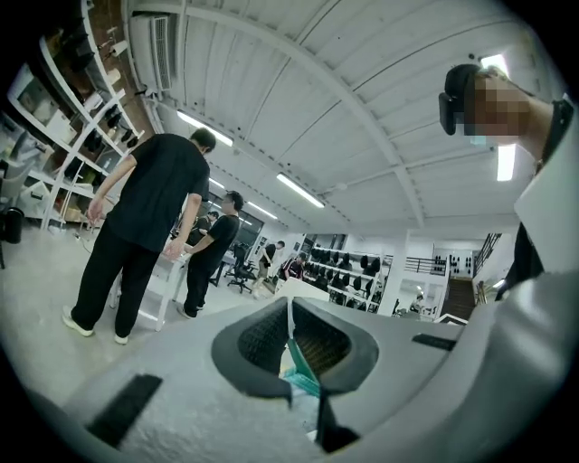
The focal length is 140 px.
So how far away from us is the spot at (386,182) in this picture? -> 1.98 meters
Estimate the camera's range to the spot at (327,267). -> 3.19 meters
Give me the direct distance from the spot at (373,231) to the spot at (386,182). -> 1.74 meters
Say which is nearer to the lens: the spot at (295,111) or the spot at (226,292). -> The spot at (295,111)
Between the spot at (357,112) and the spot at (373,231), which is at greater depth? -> The spot at (373,231)
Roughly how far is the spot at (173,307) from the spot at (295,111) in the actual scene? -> 3.02 meters
